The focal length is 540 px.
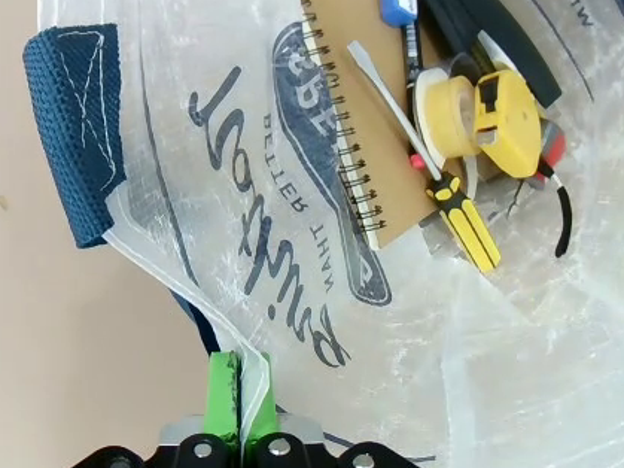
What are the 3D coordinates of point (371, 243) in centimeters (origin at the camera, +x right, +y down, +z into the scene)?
(3.0, 0.5, 27.0)

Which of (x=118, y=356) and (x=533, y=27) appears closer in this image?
(x=533, y=27)

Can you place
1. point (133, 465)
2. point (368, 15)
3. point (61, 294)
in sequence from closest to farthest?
1. point (133, 465)
2. point (368, 15)
3. point (61, 294)

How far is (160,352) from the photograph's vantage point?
1.182 feet

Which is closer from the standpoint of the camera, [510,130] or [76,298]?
[510,130]

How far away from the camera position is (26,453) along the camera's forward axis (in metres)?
0.356

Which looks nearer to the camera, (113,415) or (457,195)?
(457,195)

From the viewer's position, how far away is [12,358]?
1.138 feet

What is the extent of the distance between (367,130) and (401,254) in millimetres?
67

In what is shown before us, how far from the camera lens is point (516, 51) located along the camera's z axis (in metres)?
0.310

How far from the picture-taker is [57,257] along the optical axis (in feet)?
1.126

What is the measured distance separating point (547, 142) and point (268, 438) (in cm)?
28.3

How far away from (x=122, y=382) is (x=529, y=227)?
29.7cm

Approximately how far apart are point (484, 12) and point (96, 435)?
397 mm

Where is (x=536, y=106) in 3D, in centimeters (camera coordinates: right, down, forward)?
(14.7, -8.3, 32.4)

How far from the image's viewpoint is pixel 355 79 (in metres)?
0.270

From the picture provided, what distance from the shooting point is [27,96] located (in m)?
0.328

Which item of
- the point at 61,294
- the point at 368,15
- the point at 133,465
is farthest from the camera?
the point at 61,294

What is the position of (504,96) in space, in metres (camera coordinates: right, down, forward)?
(0.110, -0.078, 0.289)

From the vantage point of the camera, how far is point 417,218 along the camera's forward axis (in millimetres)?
302

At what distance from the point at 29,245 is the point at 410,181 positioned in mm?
257

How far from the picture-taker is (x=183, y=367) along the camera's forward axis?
0.363 m

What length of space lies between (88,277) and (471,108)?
0.270 m
